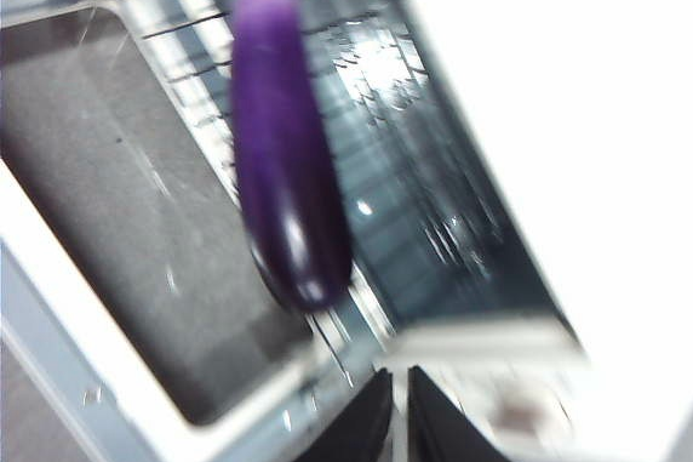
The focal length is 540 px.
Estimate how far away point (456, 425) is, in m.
0.092
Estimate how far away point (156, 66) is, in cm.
33.5
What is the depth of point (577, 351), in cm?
23.6
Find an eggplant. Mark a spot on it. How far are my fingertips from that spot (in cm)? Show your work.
Where the fingertips would meet: pixel (401, 384), depth ≈ 12.3 cm
Eggplant: pixel (285, 159), depth ≈ 24.3 cm
Ahead = object depth - fingertip depth = 24.3 - 12.3 = 12.0 cm
Right of the fingertips ≈ -5.1 cm
Down from the fingertips ≈ -7.1 cm
Straight-line distance = √(ahead² + right² + down²) = √(12.0² + (-5.1)² + (-7.1)²) = 14.8 cm
